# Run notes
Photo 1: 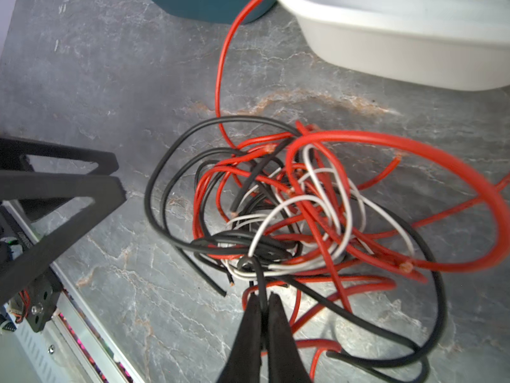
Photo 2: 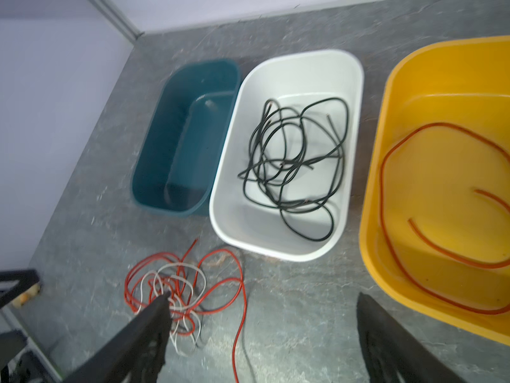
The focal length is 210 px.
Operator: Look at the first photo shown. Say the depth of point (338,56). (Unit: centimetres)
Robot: approx. 12.6 cm
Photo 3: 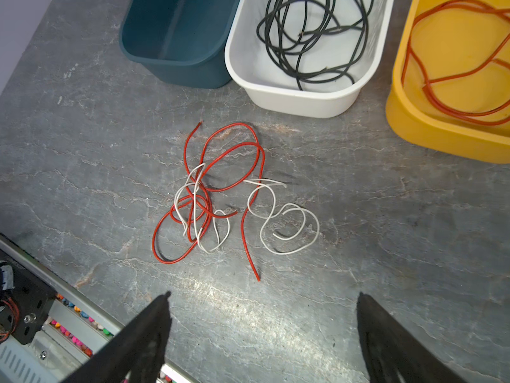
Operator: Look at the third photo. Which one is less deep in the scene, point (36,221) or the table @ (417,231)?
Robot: the table @ (417,231)
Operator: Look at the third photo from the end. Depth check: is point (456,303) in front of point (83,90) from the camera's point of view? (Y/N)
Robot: Y
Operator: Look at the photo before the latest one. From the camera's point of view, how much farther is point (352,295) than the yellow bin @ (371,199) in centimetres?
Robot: approx. 4.4 cm
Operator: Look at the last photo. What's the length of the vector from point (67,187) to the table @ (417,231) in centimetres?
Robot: approx. 49.0 cm
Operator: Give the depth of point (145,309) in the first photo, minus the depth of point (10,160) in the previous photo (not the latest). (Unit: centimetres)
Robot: -29.5 cm
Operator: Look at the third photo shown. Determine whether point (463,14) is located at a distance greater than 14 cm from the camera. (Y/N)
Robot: Y
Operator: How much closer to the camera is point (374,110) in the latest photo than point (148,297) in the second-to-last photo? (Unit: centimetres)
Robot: 11.1 cm
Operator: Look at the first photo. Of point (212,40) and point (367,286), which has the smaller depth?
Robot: point (367,286)
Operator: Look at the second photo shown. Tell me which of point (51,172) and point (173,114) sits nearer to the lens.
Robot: point (173,114)
